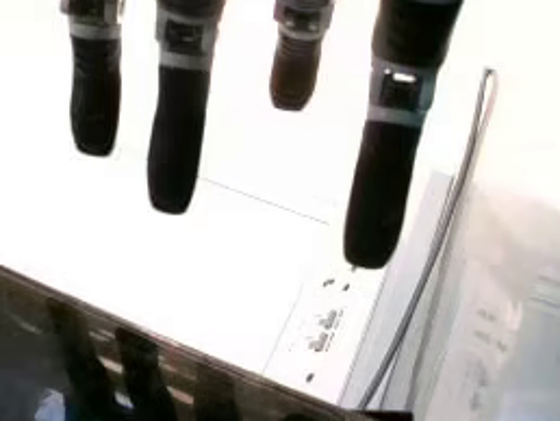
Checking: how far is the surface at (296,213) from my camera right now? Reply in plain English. The camera sees the surface at (296,213) at a depth of 64.3 cm.
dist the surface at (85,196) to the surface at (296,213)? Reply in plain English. A string stretched from the surface at (85,196) to the surface at (296,213) would measure 17.1 cm.
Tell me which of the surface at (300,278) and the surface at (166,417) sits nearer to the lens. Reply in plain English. Of the surface at (300,278) and the surface at (166,417), the one in front from the camera's view is the surface at (166,417).
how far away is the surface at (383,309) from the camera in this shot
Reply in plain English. The surface at (383,309) is at a depth of 59.4 cm.
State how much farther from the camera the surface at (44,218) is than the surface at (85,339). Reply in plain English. Seen from the camera, the surface at (44,218) lies further off than the surface at (85,339) by about 39.0 cm.
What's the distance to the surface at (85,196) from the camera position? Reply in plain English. The surface at (85,196) has a depth from the camera of 56.0 cm.
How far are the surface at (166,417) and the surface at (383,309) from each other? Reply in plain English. Taking depth into account, the surface at (166,417) and the surface at (383,309) are 46.7 cm apart.
